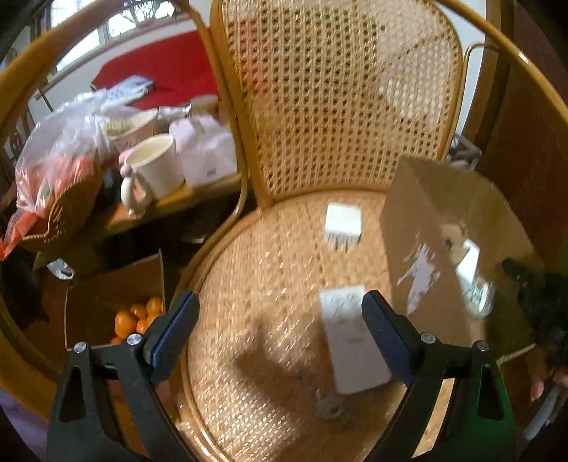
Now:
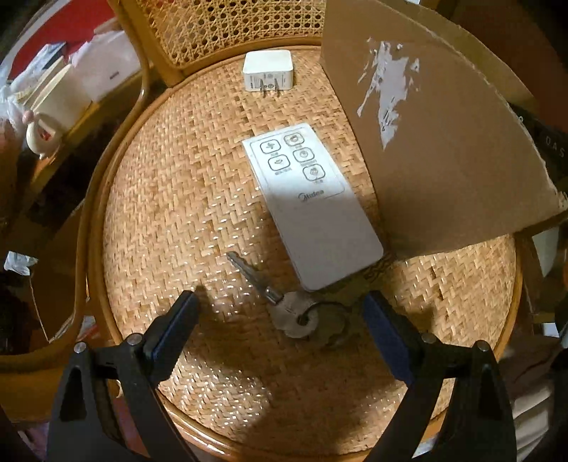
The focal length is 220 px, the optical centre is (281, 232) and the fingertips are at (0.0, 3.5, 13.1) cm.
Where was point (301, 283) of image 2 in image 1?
[337, 389]
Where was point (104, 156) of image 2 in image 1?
[200, 252]
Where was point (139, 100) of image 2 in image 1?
[235, 213]
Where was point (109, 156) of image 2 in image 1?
[204, 254]
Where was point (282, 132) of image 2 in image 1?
[345, 291]
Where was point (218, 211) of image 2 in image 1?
[294, 335]
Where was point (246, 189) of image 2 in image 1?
[315, 326]
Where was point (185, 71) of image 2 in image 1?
[276, 199]
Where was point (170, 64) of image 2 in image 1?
[266, 191]
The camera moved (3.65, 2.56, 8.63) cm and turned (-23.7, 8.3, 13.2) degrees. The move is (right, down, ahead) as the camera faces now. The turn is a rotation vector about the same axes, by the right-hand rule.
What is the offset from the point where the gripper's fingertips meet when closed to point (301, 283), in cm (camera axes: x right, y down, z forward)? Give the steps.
Same point in image 1: (337, 389)
Lens distortion: too large to triangulate
Depth ≈ 11.4 cm
Right of the camera = (x - centre x) × depth / focal length = (301 - 281) × 11.4 / 220 = 1.0 cm
Down from the camera = (y - centre y) × depth / focal length = (283 - 232) × 11.4 / 220 = 2.6 cm
From the fingertips = (right, down, depth) - fingertips = (1.0, 2.6, 11.4) - (0.0, 3.5, 13.1) = (1.0, -0.9, -1.7) cm
Between the fingers? maybe
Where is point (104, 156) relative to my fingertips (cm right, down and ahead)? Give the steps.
Same point in image 1: (200, 252)
Lens distortion: too large to triangulate
Depth ≈ 16.1 cm
Right of the camera ≈ -18.3 cm
Down from the camera ≈ -7.9 cm
From the fingertips = (right, down, depth) - fingertips = (-18.3, -7.9, 16.1) - (0.0, 3.5, 13.1) = (-18.3, -11.4, 3.0) cm
Between the fingers? no
